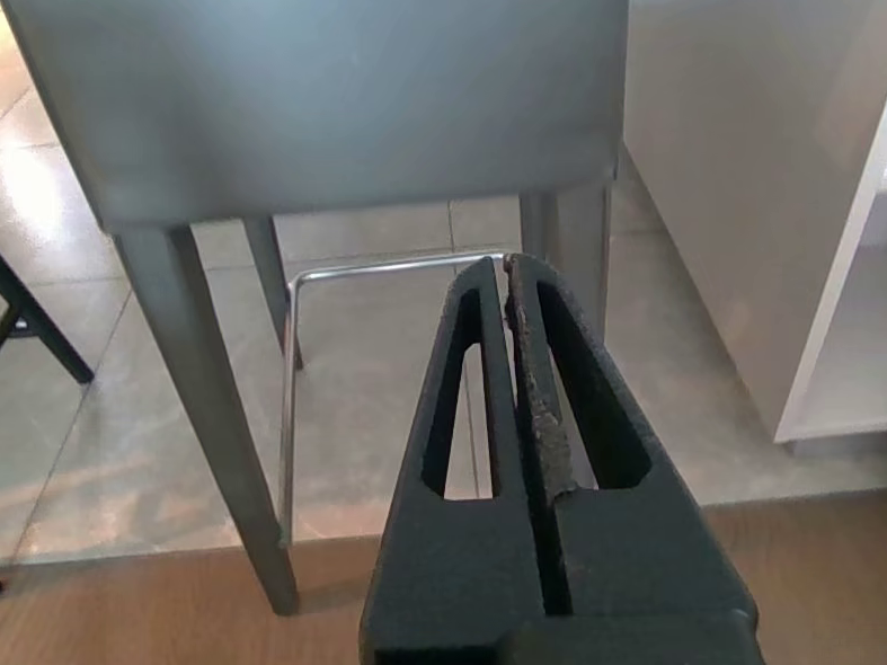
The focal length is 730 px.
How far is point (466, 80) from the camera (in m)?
0.461
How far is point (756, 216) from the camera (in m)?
0.849
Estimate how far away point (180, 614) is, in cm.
85.6
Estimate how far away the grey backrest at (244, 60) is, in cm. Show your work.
Actual size ≈ 36.9 cm
Edges: (27, 60), (623, 60)
Size in the image = 623 − 27 = 596 px
Distance from the camera = focal length × actual size ÷ size in the image = 730 × 36.9 ÷ 596 = 45.2 cm
